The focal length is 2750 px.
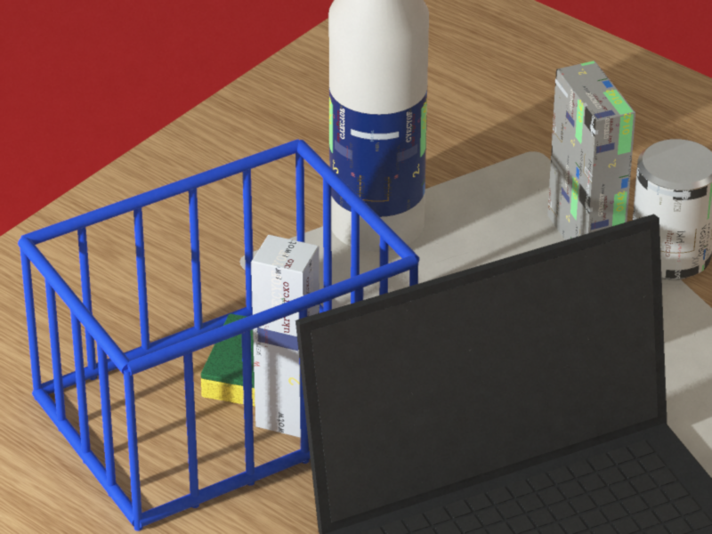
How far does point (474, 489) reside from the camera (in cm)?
226.7

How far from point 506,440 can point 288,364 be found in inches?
7.54

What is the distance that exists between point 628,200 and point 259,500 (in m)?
0.529

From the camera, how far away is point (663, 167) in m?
2.449

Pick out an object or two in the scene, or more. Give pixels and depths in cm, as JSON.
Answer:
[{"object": "can", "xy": [677, 203], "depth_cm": 244.0}]

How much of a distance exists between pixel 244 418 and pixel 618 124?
1.451 ft

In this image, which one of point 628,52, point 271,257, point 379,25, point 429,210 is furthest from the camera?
point 628,52

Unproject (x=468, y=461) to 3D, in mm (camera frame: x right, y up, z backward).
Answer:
(92, -159, -2258)

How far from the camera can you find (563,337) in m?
2.248

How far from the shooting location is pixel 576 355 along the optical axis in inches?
89.02

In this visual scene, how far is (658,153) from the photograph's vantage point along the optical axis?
97.07 inches

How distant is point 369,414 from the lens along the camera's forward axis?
7.206 feet

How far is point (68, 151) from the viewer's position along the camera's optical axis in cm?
410.8

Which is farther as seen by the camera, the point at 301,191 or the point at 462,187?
the point at 462,187

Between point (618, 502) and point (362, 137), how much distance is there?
0.422 meters

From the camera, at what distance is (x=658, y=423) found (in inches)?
91.66

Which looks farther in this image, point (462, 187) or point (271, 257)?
point (462, 187)

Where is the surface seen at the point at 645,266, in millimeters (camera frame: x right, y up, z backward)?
(237, 0, -2254)
